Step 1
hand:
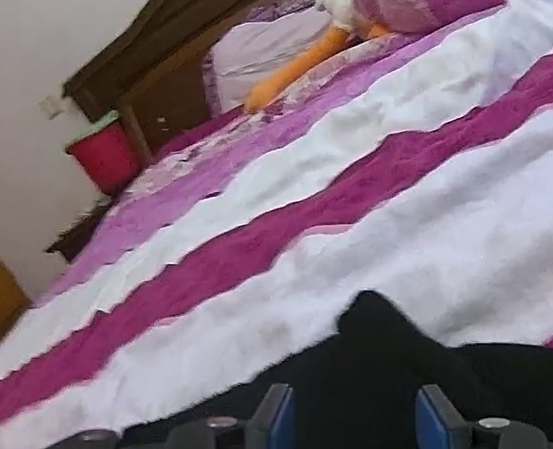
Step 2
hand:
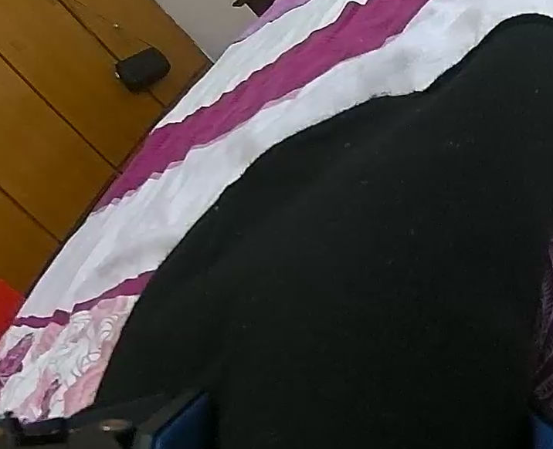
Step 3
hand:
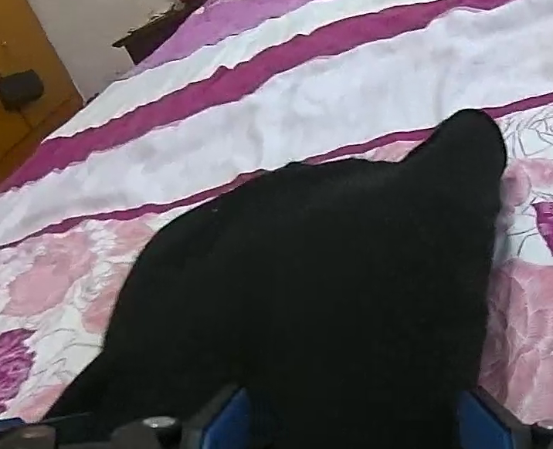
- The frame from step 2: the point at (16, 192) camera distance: 192.5cm
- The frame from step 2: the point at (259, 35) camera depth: 95.2cm
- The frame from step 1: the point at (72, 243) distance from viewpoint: 204.1cm
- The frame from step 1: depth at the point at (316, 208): 47.9cm
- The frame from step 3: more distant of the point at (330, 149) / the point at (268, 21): the point at (268, 21)
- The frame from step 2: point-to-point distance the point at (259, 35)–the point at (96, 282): 61.3cm
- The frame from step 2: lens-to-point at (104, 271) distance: 47.2cm
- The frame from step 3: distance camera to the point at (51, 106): 262.6cm
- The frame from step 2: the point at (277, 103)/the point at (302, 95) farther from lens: the point at (277, 103)
